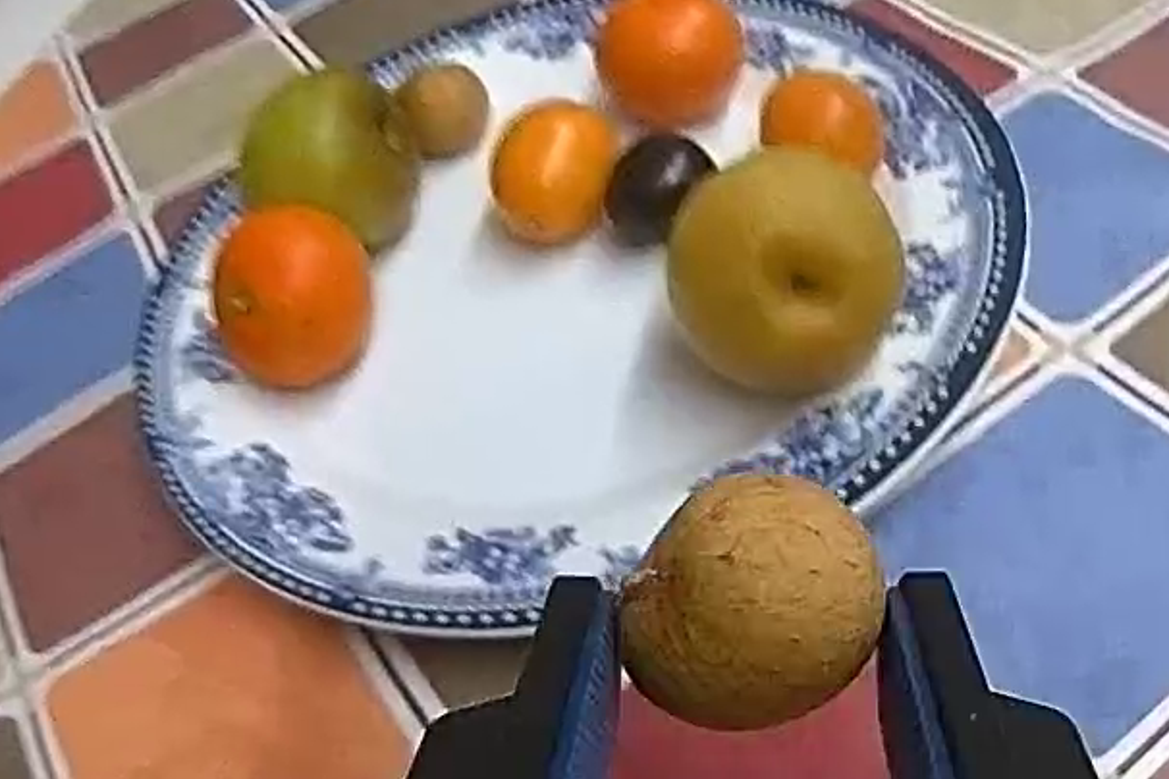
<question>Relative to the plate at 519,429, tell me if the small brown fruit at 755,602 is right or left in the image.
A: right
B: left</question>
<answer>A: right</answer>
<question>To be at the plate at 519,429, must the small brown fruit at 755,602 go farther from the camera or closer to it?
A: farther
B: closer</question>
<answer>A: farther</answer>
<question>Is the small brown fruit at 755,602 too big across to fit between gripper fingers set to 0.5 inches?
A: No
B: Yes</question>
<answer>B: Yes</answer>
